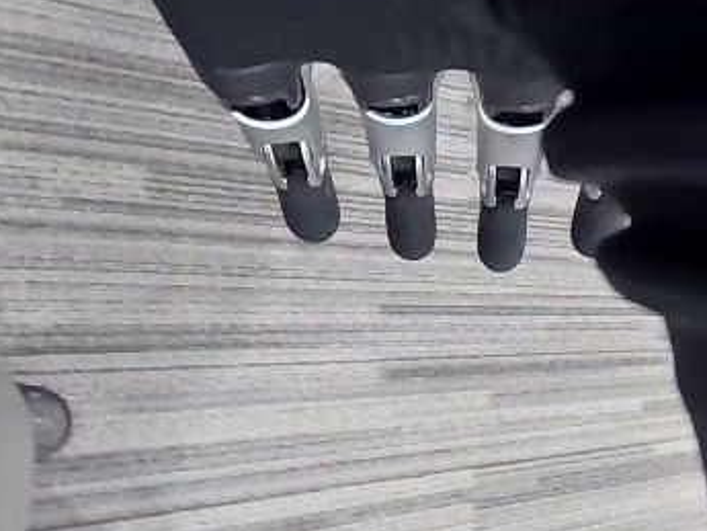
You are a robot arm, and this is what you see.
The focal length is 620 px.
Prompt: What's the camera's distance to the point at (621,126)?
Response: 0.066 meters.

Prompt: What's the camera's distance to the point at (458,390)?
Response: 0.683 meters.

Prompt: What's the camera's distance to the point at (632,244)?
Response: 0.074 meters.

Prompt: What's the camera's distance to the point at (373,398)?
Response: 0.644 meters.

Prompt: What's the camera's distance to the point at (148,23)?
Response: 0.593 meters.

Prompt: What's the camera's distance to the point at (183,437)?
Response: 0.574 meters.

Prompt: Estimate the real-world distance between the point at (187,376) and the point at (183,437).
Response: Best guess: 0.054 meters.

